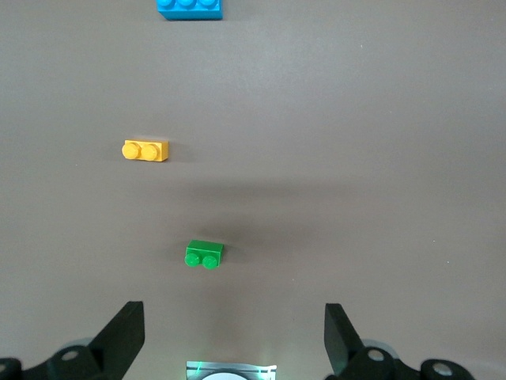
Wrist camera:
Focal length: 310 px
### If the robot turned its wrist camera as little as possible so that the yellow block at column 136, row 150 ended up dead centre, would it turn right or left?
Left

### Would a gripper entering from the left border of the photo reach the yellow block at column 136, row 150 sooner than one entering from the right border?
Yes

### If the image is read out row by row starting from the top, is the green two-stud brick at column 201, row 252 reached before the yellow block at column 136, row 150?
No

### Which sideways error, right or left from the camera's view, does the gripper have when the green two-stud brick at column 201, row 252 is the reference?
Right

